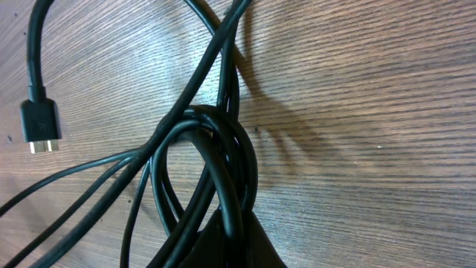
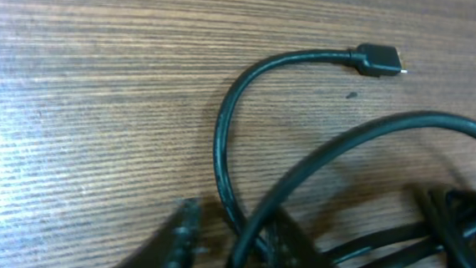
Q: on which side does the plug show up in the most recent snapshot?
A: Right.
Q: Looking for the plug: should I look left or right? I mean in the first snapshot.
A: Left.
